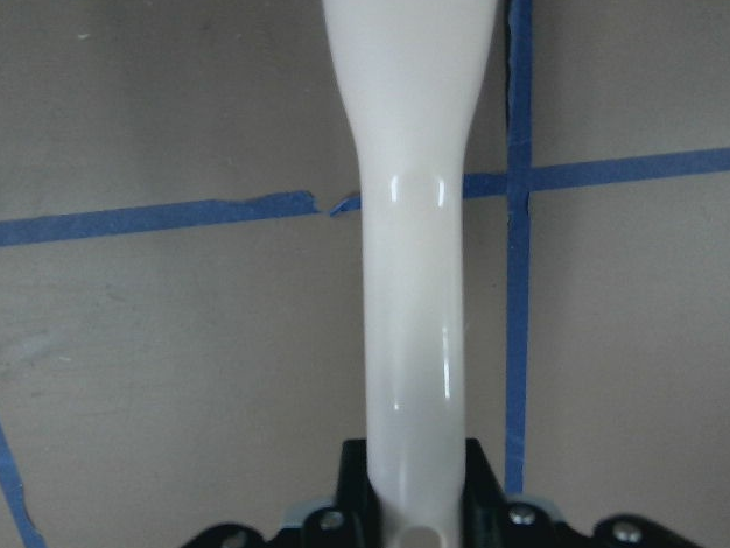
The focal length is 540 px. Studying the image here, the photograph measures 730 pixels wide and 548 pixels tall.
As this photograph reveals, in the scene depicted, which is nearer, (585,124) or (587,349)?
(585,124)

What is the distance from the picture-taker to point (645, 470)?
0.919 feet

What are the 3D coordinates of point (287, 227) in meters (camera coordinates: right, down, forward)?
(-0.031, -0.019, 0.219)

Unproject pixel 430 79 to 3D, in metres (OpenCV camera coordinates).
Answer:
(0.015, -0.044, 0.122)

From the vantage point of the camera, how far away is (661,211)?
0.230 metres

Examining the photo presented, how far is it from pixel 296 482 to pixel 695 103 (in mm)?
241

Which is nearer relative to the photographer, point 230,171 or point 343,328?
point 230,171

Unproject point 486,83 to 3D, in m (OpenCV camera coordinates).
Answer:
(0.046, -0.071, 0.203)

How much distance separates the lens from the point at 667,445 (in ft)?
0.906

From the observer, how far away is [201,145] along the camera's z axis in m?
0.205

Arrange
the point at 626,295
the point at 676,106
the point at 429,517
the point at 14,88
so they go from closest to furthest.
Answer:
the point at 429,517
the point at 14,88
the point at 676,106
the point at 626,295

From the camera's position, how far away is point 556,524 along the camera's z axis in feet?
0.368

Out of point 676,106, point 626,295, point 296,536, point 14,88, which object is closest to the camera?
point 296,536

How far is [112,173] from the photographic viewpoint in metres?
0.205

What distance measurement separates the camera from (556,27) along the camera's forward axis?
19.8 centimetres

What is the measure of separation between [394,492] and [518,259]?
5.11 inches

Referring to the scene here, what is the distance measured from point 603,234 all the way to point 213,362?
0.177 m

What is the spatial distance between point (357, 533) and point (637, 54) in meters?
0.198

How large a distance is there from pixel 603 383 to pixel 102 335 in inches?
8.99

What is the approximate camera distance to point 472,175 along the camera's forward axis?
8.49 inches

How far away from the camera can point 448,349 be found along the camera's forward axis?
13.0 cm

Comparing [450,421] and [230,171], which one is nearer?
[450,421]

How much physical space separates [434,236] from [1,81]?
0.169 meters
